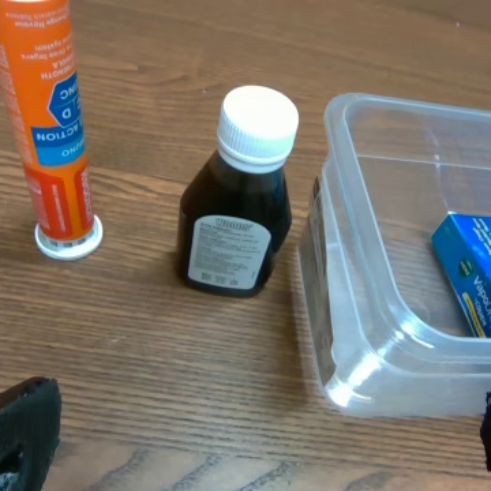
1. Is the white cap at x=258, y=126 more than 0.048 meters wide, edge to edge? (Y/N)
N.
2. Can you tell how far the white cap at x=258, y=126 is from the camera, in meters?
0.159 meters.
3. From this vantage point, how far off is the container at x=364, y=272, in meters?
0.152 meters.
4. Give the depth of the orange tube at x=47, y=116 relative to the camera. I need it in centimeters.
16.6 centimeters.
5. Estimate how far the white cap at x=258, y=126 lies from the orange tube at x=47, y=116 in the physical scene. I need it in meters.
0.081 meters.
